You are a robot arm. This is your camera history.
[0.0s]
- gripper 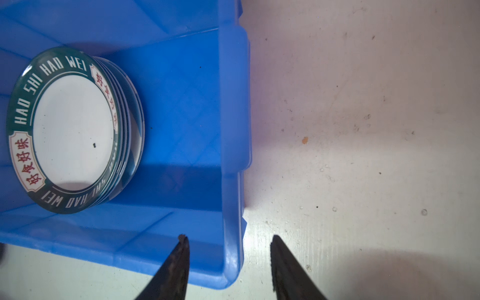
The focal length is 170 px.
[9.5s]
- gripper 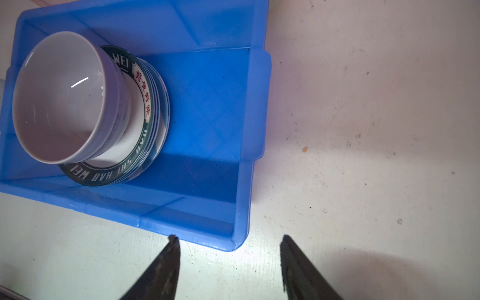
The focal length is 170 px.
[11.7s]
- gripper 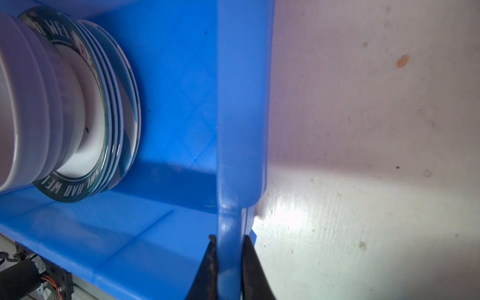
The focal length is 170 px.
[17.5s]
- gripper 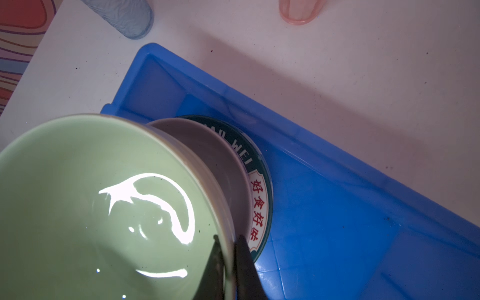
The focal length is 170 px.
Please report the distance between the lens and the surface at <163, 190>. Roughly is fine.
It's 12 cm away.
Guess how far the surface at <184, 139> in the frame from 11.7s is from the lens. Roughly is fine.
Its depth is about 18 cm.
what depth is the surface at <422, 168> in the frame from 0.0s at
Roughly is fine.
That's 16 cm.
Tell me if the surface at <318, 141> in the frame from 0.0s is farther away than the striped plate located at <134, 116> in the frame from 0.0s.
no
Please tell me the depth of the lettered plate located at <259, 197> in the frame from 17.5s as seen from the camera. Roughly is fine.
Close to 20 cm.
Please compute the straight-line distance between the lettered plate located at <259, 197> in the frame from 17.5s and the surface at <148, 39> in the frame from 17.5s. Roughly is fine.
31 cm
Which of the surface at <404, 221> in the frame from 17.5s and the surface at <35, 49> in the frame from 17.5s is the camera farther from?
The surface at <35, 49> in the frame from 17.5s is farther.
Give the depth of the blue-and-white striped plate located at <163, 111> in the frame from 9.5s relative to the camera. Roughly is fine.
It's 25 cm away.
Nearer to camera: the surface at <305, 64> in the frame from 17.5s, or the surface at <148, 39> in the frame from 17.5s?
That's the surface at <305, 64> in the frame from 17.5s.
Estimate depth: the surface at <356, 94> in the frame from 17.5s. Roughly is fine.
The depth is 22 cm.
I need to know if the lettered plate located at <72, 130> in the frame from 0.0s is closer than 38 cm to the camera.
yes
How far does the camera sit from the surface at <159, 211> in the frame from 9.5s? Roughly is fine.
About 19 cm.
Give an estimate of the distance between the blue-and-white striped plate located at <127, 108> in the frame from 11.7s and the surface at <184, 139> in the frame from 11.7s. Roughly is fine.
approx 7 cm
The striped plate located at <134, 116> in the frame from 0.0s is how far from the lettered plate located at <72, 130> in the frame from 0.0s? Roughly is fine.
Best guess: 10 cm.
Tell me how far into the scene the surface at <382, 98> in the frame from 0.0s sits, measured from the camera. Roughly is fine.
Its depth is about 17 cm.
